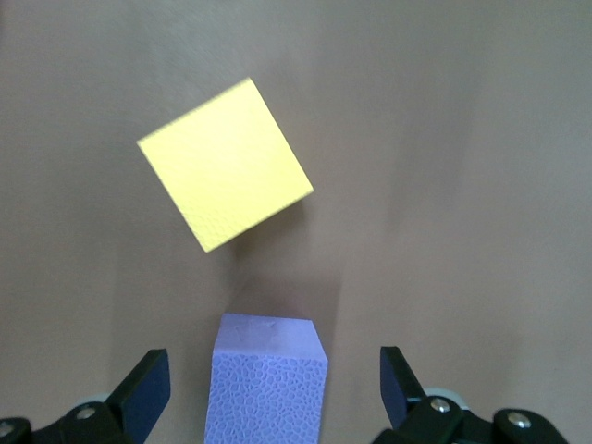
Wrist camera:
From the camera's point of view, is point <304, 220> more than 40 centimeters away?
A) Yes
B) No
B

From the camera's point of view, is point <549, 279> more than 19 centimeters away?
A) Yes
B) No
A

From the camera's point of view, is point <337, 364> more than 19 centimeters away?
A) No
B) Yes
B

From the camera's point of view, is point <482, 272> more than 13 centimeters away?
A) No
B) Yes
B

From the camera's point of view, is point <396, 208> more than 10 centimeters away?
A) No
B) Yes
B

From the camera's point of view, is point <46, 111> more than 50 centimeters away?
A) No
B) Yes
A

Straight-line distance, point <46, 111> to point <337, 364>?
A) 15.5 centimeters
B) 24.9 centimeters
C) 9.7 centimeters
B

Camera-to-point <117, 136> range?
A) 5.9 centimeters
B) 11.4 centimeters
C) 22.0 centimeters
D) 3.1 centimeters
C

